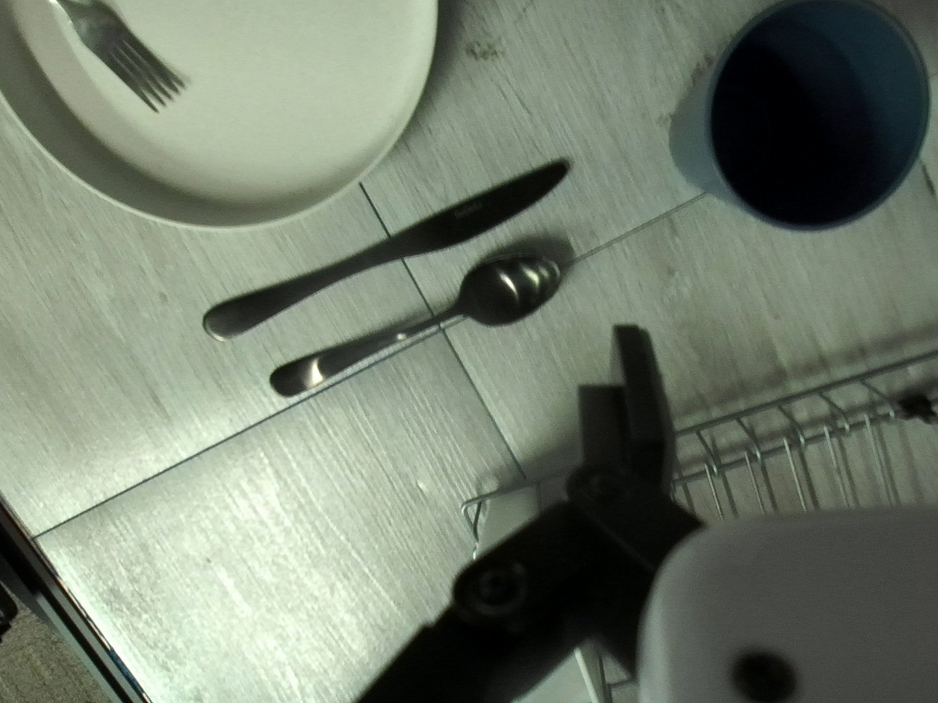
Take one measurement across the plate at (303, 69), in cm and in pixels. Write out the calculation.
Physical span ≈ 21.7 cm
Edges: (15, 113), (412, 113)
Span in the image = 412 - 15 = 397 px
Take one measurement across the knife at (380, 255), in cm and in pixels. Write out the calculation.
Physical span ≈ 23.7 cm
Edges: (206, 330), (561, 179)
Span in the image = √((561 - 206)² + (330 - 179)²) = 386 px
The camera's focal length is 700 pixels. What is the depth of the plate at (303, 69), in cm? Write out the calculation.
Depth = focal length · physical span / span in the image = 700 · 21.7 / 397 = 38.3 cm
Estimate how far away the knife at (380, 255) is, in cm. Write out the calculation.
Depth = focal length · physical span / span in the image = 700 · 23.7 / 386 = 43.0 cm
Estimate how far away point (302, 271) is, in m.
0.429
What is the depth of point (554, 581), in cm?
10.0
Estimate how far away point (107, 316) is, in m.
0.432
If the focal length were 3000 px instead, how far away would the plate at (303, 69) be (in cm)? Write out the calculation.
Depth = focal length · physical span / span in the image = 3000 · 21.7 / 397 = 164.0 cm
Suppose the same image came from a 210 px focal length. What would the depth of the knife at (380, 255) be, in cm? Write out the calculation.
Depth = focal length · physical span / span in the image = 210 · 23.7 / 386 = 12.9 cm
